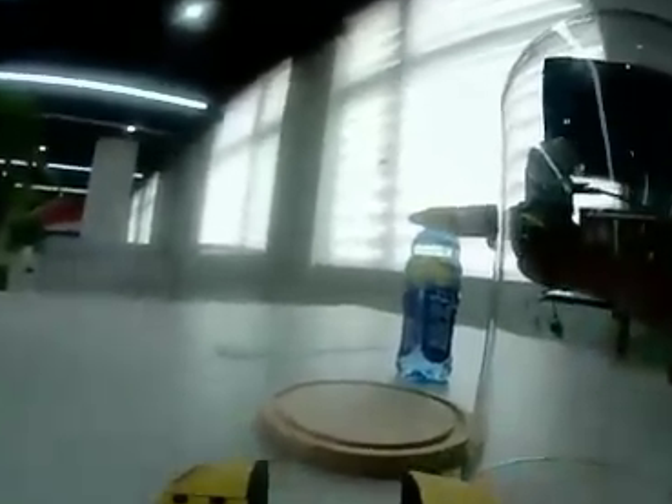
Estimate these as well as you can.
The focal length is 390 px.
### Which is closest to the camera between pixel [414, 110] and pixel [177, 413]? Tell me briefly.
Pixel [177, 413], I think.

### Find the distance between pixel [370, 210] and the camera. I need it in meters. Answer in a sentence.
It's 2.11 m away.

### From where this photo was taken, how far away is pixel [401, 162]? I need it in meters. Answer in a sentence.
The depth is 1.96 m.

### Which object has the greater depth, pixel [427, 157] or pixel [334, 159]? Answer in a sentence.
Pixel [334, 159] is more distant.

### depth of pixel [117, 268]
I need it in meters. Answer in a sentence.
It's roughly 1.02 m from the lens.

